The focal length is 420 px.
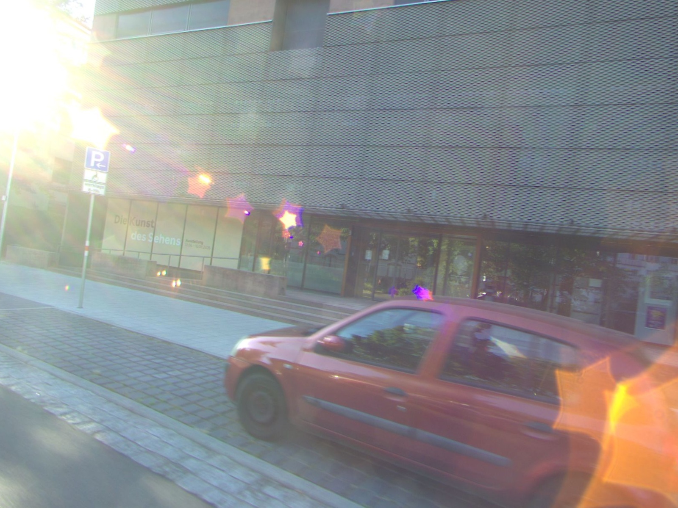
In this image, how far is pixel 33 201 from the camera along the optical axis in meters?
24.8

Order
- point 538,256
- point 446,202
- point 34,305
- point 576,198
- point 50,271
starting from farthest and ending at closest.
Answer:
point 538,256
point 50,271
point 446,202
point 576,198
point 34,305

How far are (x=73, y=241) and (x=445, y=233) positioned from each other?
650 inches

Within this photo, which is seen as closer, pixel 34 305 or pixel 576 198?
pixel 34 305

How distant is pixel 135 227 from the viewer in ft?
59.8

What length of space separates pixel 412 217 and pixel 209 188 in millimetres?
8080

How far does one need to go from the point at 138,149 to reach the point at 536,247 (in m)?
19.4

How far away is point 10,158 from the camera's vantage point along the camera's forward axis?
19.6 metres

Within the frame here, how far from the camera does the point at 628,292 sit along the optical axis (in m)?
18.2

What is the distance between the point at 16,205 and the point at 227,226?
1610 cm

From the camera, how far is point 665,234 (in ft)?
30.9

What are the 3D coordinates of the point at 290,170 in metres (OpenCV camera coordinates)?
(-1.70, -2.81, 14.73)

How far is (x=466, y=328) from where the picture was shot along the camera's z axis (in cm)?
301

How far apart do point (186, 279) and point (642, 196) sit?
13731mm

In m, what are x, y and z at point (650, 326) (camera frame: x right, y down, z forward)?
(8.48, 1.91, 11.40)

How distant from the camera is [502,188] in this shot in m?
12.0

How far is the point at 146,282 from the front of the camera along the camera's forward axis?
13.3 m

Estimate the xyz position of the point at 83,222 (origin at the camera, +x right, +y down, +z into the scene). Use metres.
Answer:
(-11.63, -1.40, 18.97)

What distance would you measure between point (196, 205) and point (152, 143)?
3.49m

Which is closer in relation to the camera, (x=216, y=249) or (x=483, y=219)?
(x=483, y=219)

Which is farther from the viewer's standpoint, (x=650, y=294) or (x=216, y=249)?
(x=216, y=249)

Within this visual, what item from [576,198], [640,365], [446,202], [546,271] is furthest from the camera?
[546,271]

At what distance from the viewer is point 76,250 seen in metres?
18.9
